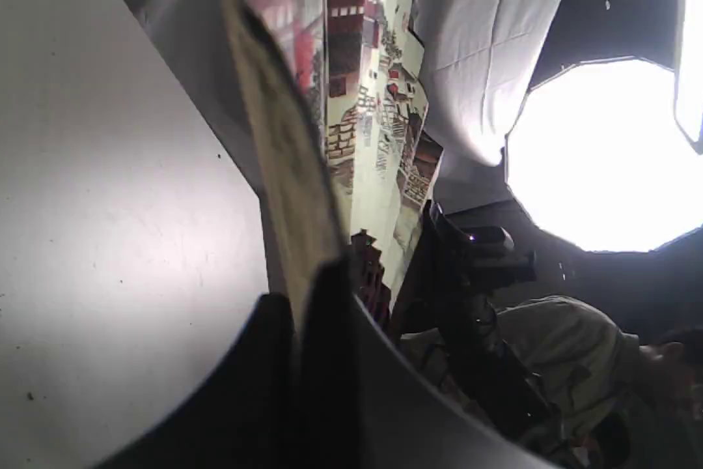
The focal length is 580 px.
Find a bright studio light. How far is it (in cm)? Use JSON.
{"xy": [610, 178], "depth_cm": 236.2}
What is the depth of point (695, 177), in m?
2.26
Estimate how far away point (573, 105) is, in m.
2.44
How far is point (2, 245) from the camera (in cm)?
27.3
